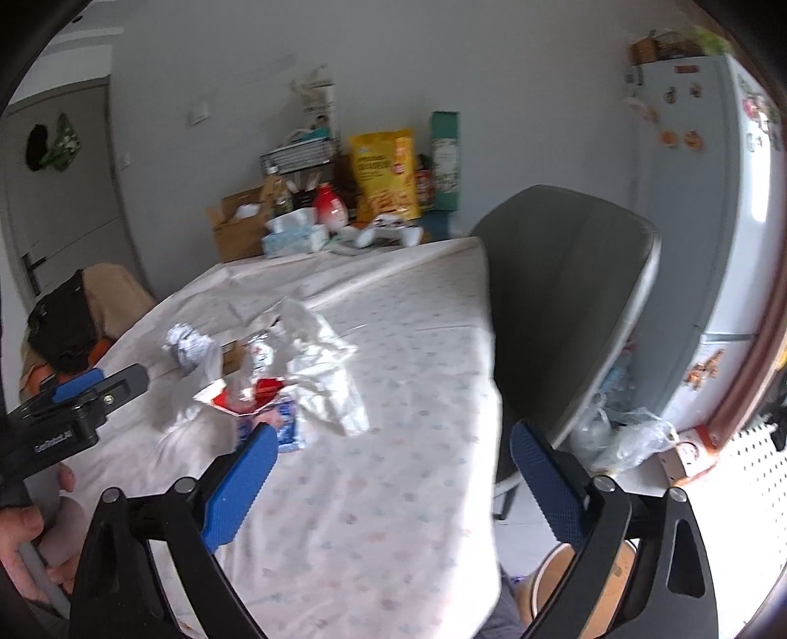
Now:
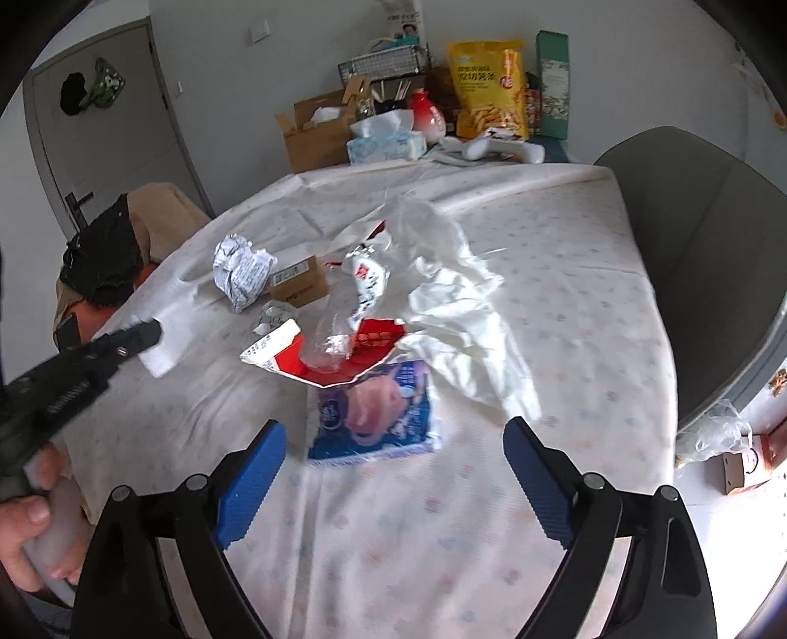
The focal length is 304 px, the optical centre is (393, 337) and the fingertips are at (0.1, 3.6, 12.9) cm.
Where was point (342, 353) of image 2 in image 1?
[249, 399]
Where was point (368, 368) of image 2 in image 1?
[263, 406]
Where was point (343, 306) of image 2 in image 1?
[247, 371]
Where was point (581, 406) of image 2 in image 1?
[398, 420]
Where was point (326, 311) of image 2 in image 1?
[239, 375]
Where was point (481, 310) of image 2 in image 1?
[333, 369]
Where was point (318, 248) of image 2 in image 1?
[239, 333]
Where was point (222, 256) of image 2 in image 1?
[174, 338]
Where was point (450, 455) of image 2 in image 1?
[312, 452]
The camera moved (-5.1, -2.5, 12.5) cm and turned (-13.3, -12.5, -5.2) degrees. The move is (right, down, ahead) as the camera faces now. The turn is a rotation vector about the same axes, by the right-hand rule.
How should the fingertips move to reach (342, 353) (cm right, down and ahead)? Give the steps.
In image 1: (249, 399)
Lens distortion: too large to triangulate
Depth by eye ≈ 16.6 cm
Right of the camera = (x - centre x) * depth / focal length = (342 - 393) * 16.6 / 304 = -2.8 cm
Down from the camera = (y - centre y) * depth / focal length = (353 - 337) * 16.6 / 304 = 0.9 cm
From the fingertips = (right, down, depth) - fingertips = (-2.8, 0.9, 16.6) - (0.1, 3.6, 12.9) = (-2.9, -2.7, 3.7) cm
Between the fingers? no
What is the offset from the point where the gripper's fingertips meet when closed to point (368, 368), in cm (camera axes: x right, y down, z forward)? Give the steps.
In image 1: (263, 406)
Lens distortion: too large to triangulate
Depth by eye ≈ 16.6 cm
Right of the camera = (x - centre x) * depth / focal length = (368 - 393) * 16.6 / 304 = -1.4 cm
Down from the camera = (y - centre y) * depth / focal length = (368 - 337) * 16.6 / 304 = 1.7 cm
From the fingertips = (right, down, depth) - fingertips = (-1.4, 1.7, 16.6) - (0.1, 3.6, 12.9) = (-1.5, -1.9, 3.7) cm
Between the fingers? no
